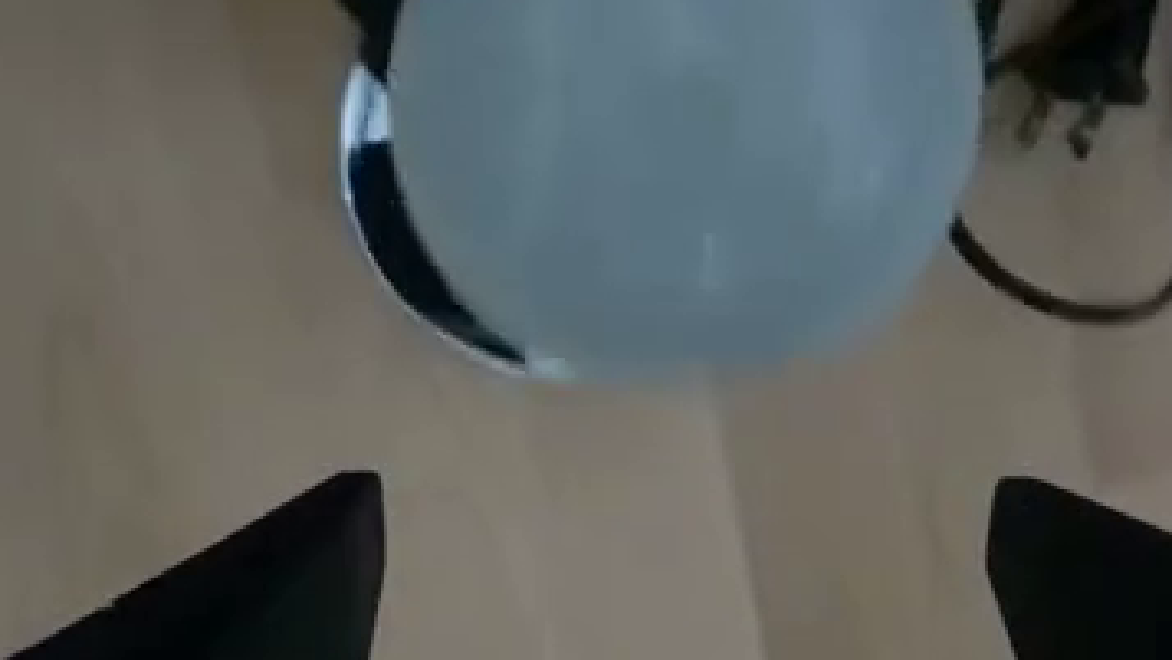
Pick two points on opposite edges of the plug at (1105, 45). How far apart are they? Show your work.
Physical size ~ 2.2 cm
Edge pixels: (1065, 18), (1143, 72)
Size in pixels = sqrt((1143 - 1065)**2 + (72 - 18)**2) = 95 px
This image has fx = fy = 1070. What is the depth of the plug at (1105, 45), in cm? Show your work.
Depth = focal length * physical size / size in pixels = 1070 * 2.2 / 95 = 24.8 cm
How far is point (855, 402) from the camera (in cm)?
25.7
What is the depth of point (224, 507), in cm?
25.7
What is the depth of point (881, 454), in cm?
26.0
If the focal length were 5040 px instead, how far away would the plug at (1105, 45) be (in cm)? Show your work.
Depth = focal length * physical size / size in pixels = 5040 * 2.2 / 95 = 116.7 cm
